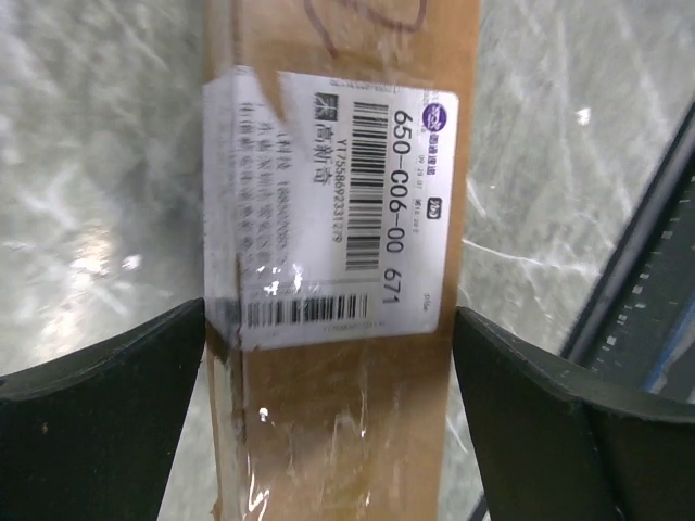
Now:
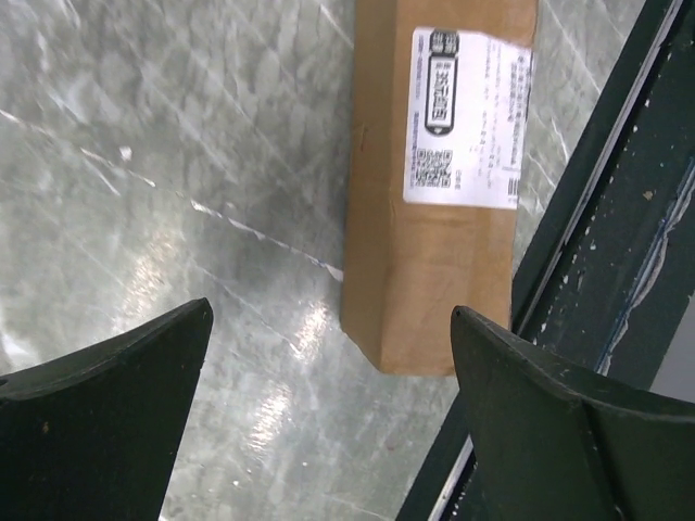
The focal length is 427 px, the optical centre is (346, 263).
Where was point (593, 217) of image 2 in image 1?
[644, 275]
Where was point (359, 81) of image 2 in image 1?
hidden
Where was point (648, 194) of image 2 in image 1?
out of view
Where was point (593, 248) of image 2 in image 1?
[639, 306]
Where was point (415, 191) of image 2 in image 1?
hidden
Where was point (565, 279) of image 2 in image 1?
[609, 340]
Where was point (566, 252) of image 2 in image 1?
[611, 313]
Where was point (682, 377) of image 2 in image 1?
out of view
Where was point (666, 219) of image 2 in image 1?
out of view
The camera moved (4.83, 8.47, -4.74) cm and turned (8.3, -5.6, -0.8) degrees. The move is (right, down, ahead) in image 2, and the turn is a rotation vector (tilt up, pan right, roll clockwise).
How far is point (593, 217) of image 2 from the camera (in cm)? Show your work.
Match in image 1: (644, 275)
Lens distortion: small
Corrected for the turn = (644, 275) rotated by (-8.3, 5.6, 0.8) degrees = (716, 346)
Parallax in y = 346 - 217 = 129 px
Pixels from centre = 346 - 263 = 83 px
Depth = (focal length · move down - pixels from centre · move ahead) / parallax = (427 · 8.47 - 83 · (-4.74)) / 129 = (3616.69 - (-393.42)) / 129 = 4010.11 / 129 = 31.1 cm
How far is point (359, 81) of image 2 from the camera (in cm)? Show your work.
Match in image 1: hidden, so can't triangulate
Estimated depth ≈ 23.7 cm
